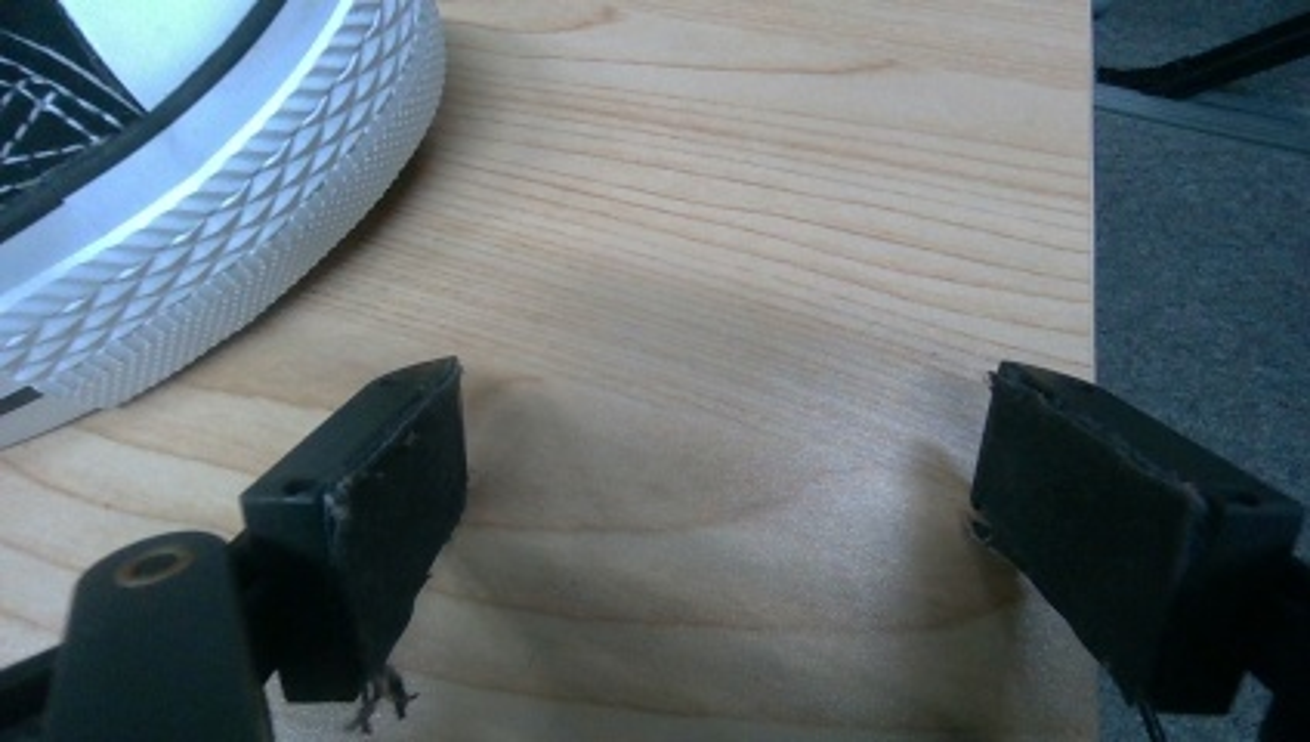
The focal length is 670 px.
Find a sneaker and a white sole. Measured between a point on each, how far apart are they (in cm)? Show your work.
Sneaker: pixel (214, 122), depth ≈ 9.2 cm
White sole: pixel (156, 282), depth ≈ 9.7 cm
Gap across the image ≈ 2.5 cm
Depth gap = 9.7 − 9.2 = 0.5 cm
Total distance = √(gap across the image² + depth gap²) = √(2.5² + 0.5²) = 2.5 cm
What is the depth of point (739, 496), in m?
0.104
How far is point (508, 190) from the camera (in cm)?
13.4
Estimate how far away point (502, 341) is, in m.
0.118
